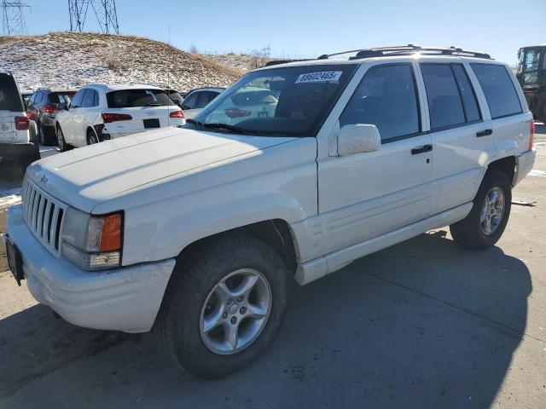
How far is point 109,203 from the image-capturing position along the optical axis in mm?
2242

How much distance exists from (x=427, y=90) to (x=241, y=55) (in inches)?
2575

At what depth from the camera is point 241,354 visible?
2.76 metres

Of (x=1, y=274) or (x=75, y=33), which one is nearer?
(x=1, y=274)

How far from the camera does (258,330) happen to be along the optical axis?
2844 millimetres

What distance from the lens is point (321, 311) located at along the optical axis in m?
3.51

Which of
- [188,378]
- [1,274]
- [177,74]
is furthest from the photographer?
[177,74]

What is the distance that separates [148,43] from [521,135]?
38.6m

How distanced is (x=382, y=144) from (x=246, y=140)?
3.35ft

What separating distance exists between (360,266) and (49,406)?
2795 millimetres

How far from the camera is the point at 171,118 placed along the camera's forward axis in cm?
936

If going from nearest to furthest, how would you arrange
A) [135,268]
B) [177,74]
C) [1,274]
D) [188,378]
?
[135,268]
[188,378]
[1,274]
[177,74]

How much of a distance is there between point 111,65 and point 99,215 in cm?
3314

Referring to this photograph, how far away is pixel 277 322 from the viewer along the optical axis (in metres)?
2.92

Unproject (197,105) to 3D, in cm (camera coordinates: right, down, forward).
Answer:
(-193, -254, 1172)

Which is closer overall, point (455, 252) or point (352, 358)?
point (352, 358)

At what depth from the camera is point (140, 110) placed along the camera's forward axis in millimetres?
8961

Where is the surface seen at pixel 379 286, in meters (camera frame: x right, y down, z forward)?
(0.91, 0.70, 3.91)

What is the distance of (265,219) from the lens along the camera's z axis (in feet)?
8.67

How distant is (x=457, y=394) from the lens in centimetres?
257

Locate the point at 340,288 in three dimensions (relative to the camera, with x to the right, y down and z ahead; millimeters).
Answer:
(576, 713, 3893)

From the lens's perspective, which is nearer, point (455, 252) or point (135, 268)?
point (135, 268)

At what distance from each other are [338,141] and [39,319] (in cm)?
253
